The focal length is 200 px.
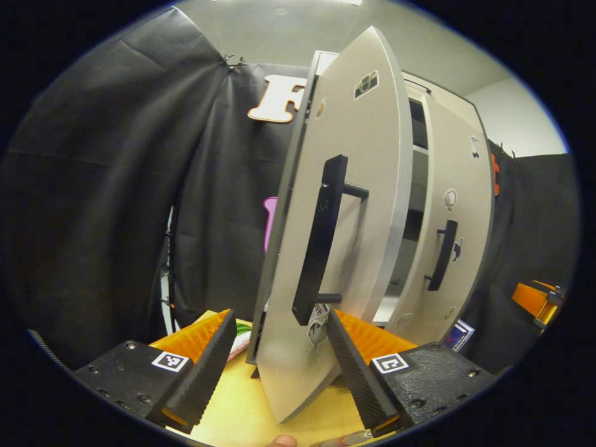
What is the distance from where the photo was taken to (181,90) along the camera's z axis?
1.436 feet

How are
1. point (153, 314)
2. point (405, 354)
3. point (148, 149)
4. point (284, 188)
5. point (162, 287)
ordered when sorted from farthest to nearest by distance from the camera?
1. point (162, 287)
2. point (153, 314)
3. point (148, 149)
4. point (284, 188)
5. point (405, 354)

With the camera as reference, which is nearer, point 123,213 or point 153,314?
point 123,213

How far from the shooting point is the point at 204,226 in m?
0.700

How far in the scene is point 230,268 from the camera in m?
0.722

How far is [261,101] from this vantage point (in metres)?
0.667

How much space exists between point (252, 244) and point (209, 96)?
0.740 metres

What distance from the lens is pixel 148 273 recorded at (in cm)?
51.5

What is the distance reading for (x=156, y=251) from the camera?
0.552 meters

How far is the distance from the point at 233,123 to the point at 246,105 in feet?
0.373

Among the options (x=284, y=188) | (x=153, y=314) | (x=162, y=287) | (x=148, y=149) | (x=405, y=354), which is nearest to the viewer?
(x=405, y=354)

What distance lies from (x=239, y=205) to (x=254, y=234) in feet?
0.439

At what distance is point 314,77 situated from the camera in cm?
34.7

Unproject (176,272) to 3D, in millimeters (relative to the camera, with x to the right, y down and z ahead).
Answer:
(-488, 228, 673)

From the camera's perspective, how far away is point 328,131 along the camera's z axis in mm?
246

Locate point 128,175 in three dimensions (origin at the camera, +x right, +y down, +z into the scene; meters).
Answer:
(-0.442, -0.148, 0.367)

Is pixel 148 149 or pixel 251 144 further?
pixel 251 144

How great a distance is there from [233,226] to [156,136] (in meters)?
0.459

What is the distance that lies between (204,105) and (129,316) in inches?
37.08

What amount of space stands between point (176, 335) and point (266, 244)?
640mm

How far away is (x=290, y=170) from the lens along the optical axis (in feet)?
1.174

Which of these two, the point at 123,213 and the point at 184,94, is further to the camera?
the point at 184,94

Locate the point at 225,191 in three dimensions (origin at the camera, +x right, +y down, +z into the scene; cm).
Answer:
(-27.0, -13.8, 70.2)
